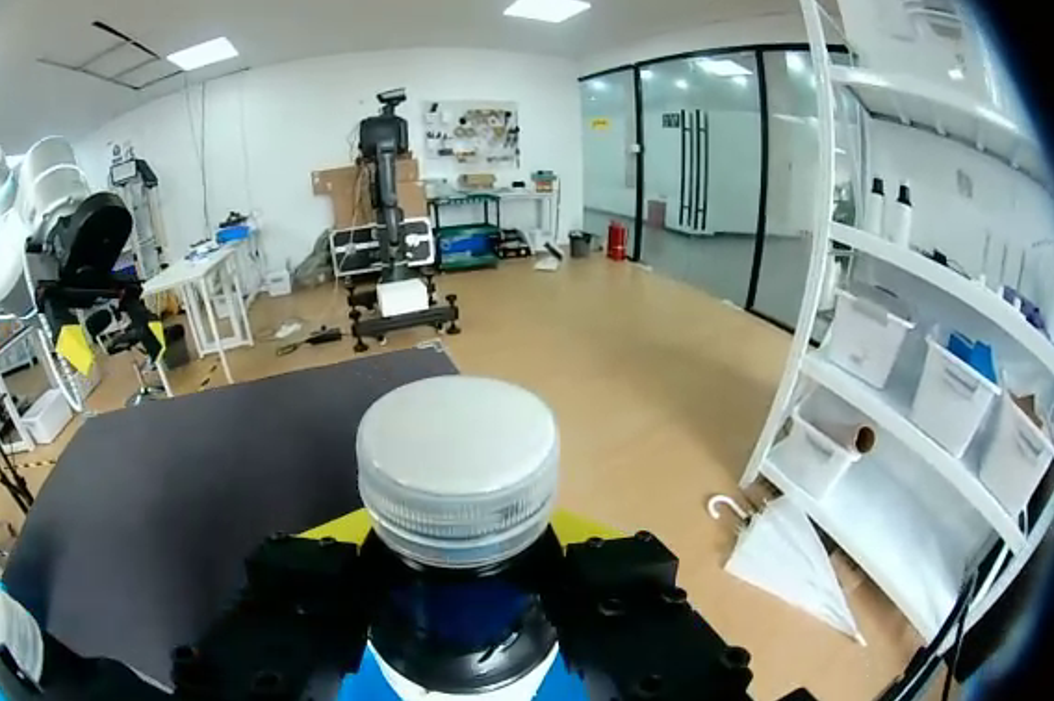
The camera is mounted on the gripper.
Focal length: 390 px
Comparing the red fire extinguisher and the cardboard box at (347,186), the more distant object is the red fire extinguisher.
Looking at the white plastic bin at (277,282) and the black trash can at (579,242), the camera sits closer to the white plastic bin.
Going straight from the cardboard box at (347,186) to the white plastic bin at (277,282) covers 1196 mm.
